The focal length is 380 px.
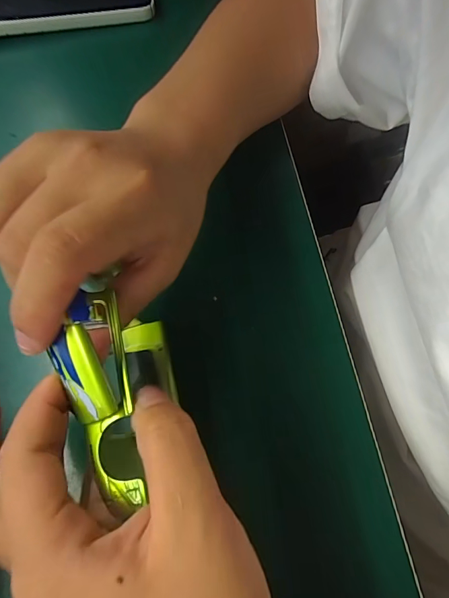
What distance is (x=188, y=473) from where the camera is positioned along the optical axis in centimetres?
12.1

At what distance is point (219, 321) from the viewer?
1.499 feet

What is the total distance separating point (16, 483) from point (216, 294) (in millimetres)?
336

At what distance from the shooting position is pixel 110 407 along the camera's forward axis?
143 mm

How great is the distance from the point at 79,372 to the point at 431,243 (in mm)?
178

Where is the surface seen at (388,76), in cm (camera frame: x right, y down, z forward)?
(10.4, -14.1, 24.5)

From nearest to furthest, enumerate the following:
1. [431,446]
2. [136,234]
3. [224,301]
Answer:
[136,234]
[431,446]
[224,301]

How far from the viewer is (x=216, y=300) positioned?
0.45m

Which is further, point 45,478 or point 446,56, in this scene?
point 446,56

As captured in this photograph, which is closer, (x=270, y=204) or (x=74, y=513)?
(x=74, y=513)

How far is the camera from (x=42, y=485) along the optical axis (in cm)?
12.0

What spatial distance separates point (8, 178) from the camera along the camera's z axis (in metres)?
0.14

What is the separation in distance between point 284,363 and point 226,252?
155 mm

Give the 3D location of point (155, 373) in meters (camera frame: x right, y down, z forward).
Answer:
(-0.035, 0.038, 0.196)

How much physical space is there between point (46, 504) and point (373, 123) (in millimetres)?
294

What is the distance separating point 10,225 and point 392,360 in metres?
0.23

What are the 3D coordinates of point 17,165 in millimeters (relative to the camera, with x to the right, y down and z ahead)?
(-78, -50, 146)

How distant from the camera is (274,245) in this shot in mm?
413

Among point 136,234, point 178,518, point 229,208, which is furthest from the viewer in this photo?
point 229,208

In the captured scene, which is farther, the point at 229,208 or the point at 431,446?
the point at 229,208

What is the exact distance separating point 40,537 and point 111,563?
0.02m

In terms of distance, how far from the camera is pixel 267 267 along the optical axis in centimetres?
42.9

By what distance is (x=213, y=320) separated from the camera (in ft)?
1.50
